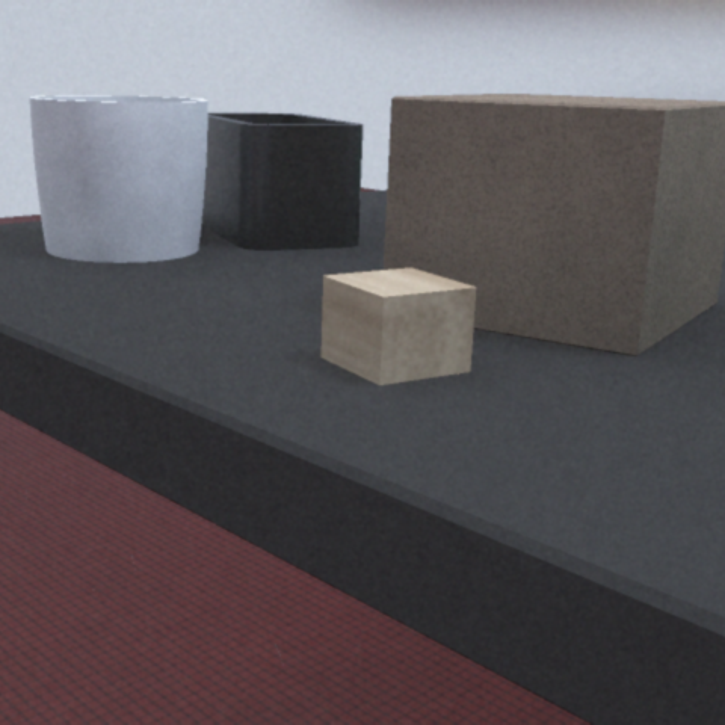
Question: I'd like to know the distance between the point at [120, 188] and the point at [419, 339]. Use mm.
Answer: around 189mm

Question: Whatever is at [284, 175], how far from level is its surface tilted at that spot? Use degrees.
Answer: around 90°

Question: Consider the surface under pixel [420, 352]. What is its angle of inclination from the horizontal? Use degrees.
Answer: around 90°

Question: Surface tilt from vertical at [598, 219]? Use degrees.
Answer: around 0°

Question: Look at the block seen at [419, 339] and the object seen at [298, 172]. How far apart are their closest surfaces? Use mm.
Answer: around 167mm

